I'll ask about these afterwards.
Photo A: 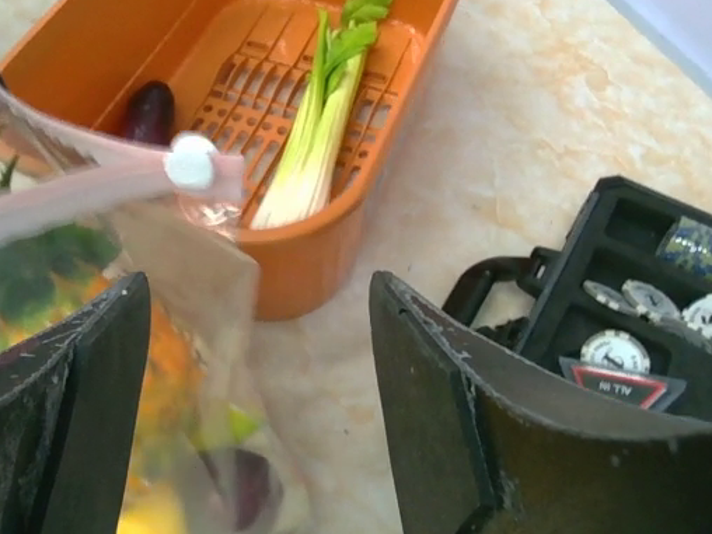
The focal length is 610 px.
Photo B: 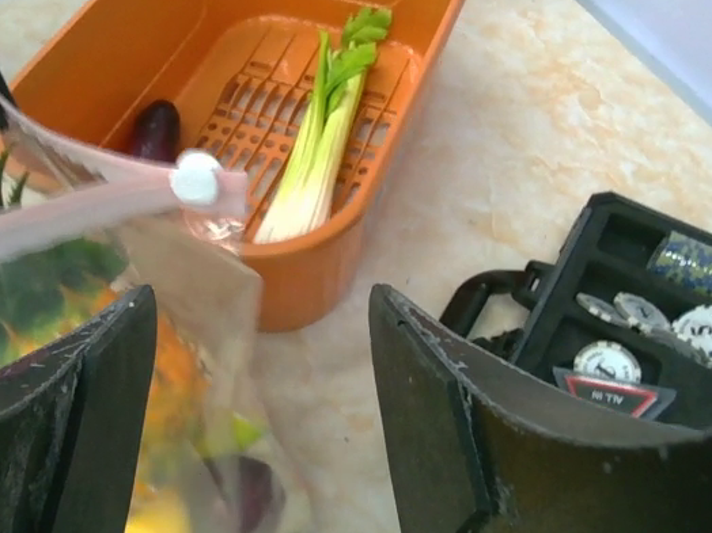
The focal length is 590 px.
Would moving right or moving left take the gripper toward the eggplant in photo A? Left
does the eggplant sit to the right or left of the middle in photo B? Left
